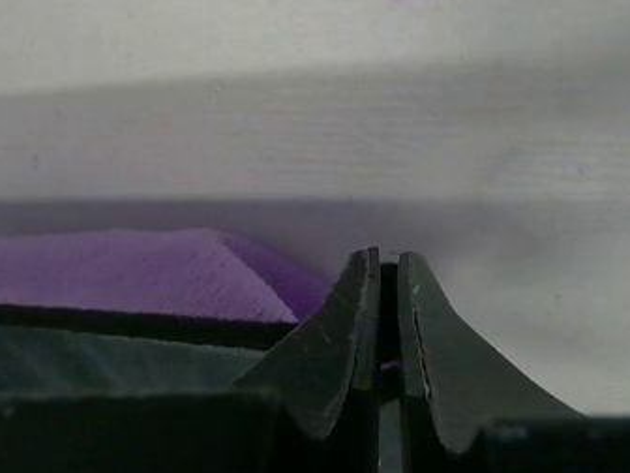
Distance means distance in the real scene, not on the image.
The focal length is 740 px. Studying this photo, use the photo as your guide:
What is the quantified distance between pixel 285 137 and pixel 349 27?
0.150 feet

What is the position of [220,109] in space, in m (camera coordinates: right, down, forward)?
(-0.032, -0.043, 0.253)

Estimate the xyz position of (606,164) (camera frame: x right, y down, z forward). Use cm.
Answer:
(8.1, -2.0, 19.7)

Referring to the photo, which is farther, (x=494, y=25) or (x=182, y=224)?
(x=182, y=224)

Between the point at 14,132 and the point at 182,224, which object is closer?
the point at 182,224

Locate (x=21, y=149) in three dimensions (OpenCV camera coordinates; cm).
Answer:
(-11.8, -3.6, 31.1)

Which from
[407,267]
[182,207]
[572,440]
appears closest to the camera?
[572,440]

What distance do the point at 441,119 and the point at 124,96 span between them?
0.121 meters

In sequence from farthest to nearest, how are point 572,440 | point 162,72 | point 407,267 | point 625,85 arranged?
point 162,72 > point 625,85 > point 407,267 > point 572,440

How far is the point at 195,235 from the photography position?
10.85 inches

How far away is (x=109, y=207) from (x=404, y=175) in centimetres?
12.9

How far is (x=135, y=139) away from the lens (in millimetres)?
278

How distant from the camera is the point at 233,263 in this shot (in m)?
0.262

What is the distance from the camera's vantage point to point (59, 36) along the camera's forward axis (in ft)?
0.901

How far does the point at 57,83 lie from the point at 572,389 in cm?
21.5

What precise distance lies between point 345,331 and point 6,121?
0.826ft

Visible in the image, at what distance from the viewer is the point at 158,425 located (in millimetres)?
35

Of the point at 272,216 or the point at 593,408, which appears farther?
the point at 272,216

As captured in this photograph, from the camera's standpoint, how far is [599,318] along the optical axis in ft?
0.718

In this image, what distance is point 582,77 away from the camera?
0.624ft

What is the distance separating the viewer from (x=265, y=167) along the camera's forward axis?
0.255 m

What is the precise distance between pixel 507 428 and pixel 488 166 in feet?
0.620

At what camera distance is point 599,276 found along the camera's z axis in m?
0.213
